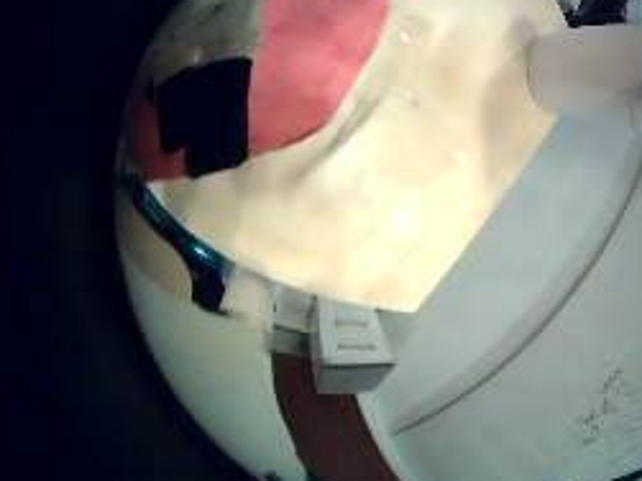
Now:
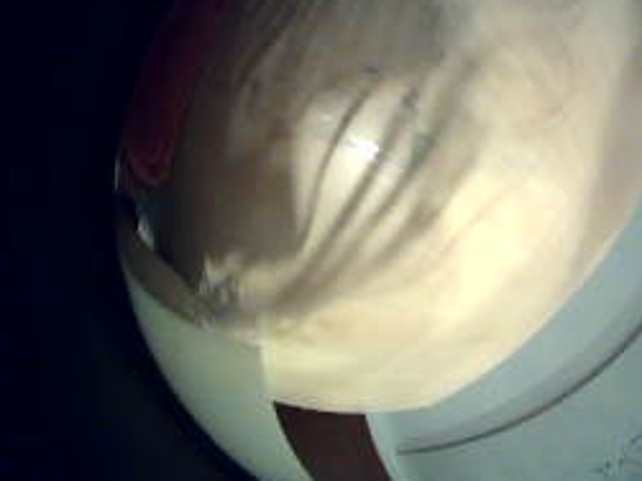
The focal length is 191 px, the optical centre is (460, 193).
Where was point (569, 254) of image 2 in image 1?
[478, 159]
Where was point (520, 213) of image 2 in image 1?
[445, 127]
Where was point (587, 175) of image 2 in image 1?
[474, 118]
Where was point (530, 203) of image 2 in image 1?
[449, 124]
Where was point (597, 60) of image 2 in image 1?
[472, 77]
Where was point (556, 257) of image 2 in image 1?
[469, 156]
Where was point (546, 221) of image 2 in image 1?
[457, 133]
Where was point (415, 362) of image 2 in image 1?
[406, 207]
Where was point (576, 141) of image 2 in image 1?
[465, 105]
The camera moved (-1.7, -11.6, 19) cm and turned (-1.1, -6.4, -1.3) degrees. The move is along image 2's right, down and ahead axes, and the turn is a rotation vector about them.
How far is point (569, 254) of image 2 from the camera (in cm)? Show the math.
Match in image 1: (478, 159)
Lens distortion: too large to triangulate
Depth ≈ 13.9 cm
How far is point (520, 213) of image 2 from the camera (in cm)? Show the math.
Match in image 1: (445, 127)
Lens distortion: small
Without the rotation = (445, 127) rotated by (1.1, 6.4, 1.3) degrees = (468, 123)
Parallax in y = 123 - 213 = -90 px
Pixels from centre = 123 - 193 = -70 px
Depth = (focal length × move down - pixels from centre × move ahead) / parallax = (191 × (-11.6) - (-70) × 19) / (-90) = (-2215.6 - (-1330)) / (-90) = -885.6 / (-90) = 9.8 cm
